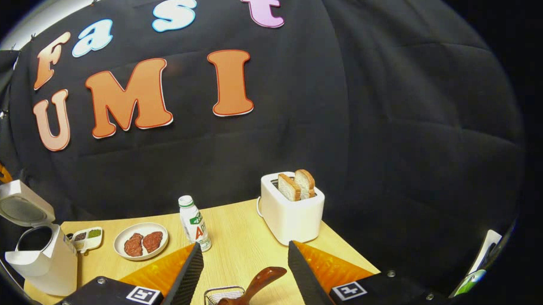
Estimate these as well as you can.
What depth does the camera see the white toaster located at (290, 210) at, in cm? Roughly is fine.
40 cm.
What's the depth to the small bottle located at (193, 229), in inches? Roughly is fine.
16 in.
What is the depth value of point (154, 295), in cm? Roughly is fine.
5 cm.
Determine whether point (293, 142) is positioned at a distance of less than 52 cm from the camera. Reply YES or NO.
NO.
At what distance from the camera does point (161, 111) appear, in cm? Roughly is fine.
58 cm.
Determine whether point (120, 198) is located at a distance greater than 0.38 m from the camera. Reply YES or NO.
YES.
